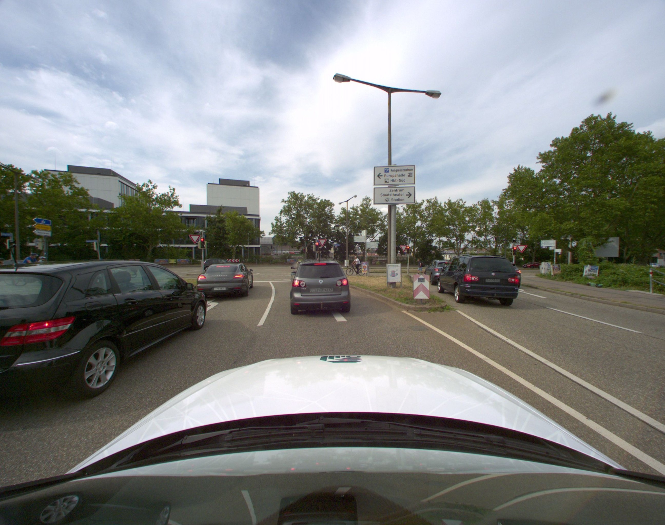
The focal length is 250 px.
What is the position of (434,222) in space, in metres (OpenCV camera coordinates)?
(19.98, -7.84, 50.92)

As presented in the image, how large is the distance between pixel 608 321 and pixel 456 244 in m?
58.9

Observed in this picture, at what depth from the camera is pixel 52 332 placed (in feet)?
8.44

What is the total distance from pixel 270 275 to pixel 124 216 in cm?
2629

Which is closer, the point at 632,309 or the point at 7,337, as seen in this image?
the point at 7,337

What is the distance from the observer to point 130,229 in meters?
35.4

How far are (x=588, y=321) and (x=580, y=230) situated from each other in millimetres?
40380

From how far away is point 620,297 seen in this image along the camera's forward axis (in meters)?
10.5

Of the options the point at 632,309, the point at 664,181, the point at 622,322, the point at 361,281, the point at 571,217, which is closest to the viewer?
the point at 622,322

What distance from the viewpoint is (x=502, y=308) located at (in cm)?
800

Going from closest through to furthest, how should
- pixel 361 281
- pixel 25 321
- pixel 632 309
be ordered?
pixel 25 321, pixel 632 309, pixel 361 281

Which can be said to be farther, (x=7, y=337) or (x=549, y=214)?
(x=549, y=214)

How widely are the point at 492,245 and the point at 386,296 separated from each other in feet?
205

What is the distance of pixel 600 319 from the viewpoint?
6681mm

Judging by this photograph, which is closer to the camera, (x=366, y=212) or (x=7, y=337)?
(x=7, y=337)

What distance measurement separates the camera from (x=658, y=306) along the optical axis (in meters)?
8.23

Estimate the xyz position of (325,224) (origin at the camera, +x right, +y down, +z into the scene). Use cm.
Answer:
(-210, -644, 4449)

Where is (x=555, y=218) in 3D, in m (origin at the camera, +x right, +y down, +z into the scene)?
(29.06, -5.60, 33.19)

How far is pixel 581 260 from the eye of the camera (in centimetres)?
1712

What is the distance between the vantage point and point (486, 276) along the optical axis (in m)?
8.10

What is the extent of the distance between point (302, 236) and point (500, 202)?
4787 cm

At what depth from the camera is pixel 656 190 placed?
28795 mm

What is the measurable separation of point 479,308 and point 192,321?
7.97 m
